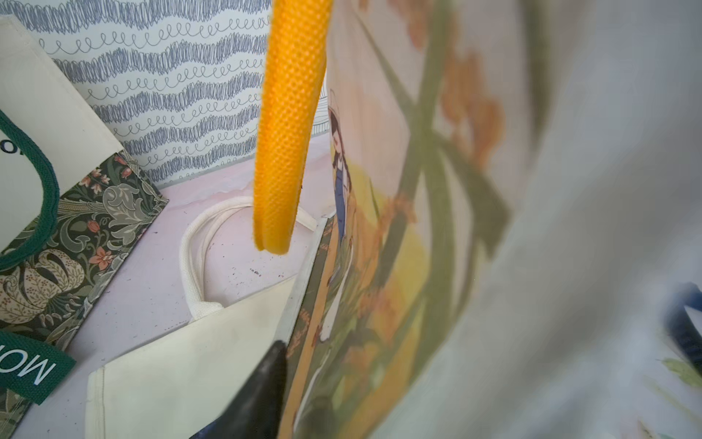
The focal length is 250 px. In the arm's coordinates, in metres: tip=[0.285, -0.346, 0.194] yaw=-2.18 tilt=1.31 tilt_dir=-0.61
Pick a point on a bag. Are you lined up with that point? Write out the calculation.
Bag: at (159, 392)
Going straight down, the gripper lands at: (349, 438)
Gap right in the picture ≈ -0.183 m
Gap up in the picture ≈ 0.033 m
Picture right, in the arm's axes = (cos(yaw), sin(yaw)) = (cos(-2.18), sin(-2.18)) = (-0.572, -0.820)
Picture up, in the arm's axes = (-sin(yaw), cos(yaw)) = (0.820, -0.572)
Move = gap right × picture right + gap up × picture up = -0.183 × (-0.572, -0.820) + 0.033 × (0.820, -0.572) = (0.132, 0.131) m
New position = tip + move = (0.285, -0.346) + (0.132, 0.131) = (0.417, -0.215) m
Length of the move = √(0.132² + 0.131²) = 0.186 m
Lined up (within 0.02 m)? 0.186 ≥ 0.02, so no
